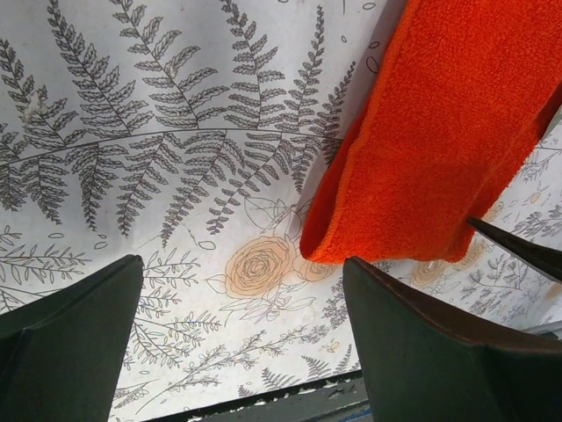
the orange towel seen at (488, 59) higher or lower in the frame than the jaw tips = higher
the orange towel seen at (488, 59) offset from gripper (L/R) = right 4.1 in
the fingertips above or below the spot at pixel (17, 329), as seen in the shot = above
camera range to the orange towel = 6.3 in
